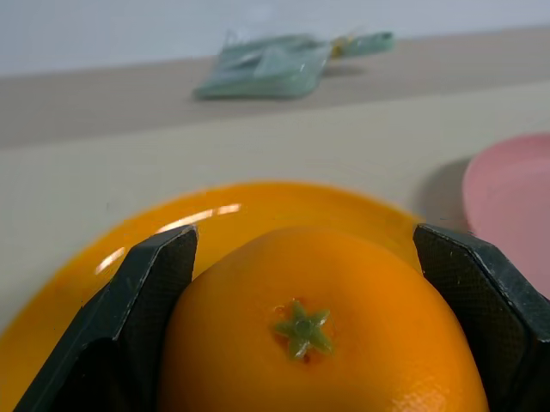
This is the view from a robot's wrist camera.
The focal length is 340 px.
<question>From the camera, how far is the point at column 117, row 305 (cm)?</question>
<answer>6.3 cm</answer>
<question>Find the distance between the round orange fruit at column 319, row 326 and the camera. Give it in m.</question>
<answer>0.064 m</answer>
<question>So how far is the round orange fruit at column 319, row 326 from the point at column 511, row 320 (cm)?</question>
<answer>3.5 cm</answer>
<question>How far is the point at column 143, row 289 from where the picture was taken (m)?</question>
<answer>0.067 m</answer>
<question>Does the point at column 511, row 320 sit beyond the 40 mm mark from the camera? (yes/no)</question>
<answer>Yes</answer>
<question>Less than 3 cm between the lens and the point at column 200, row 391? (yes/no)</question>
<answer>No</answer>
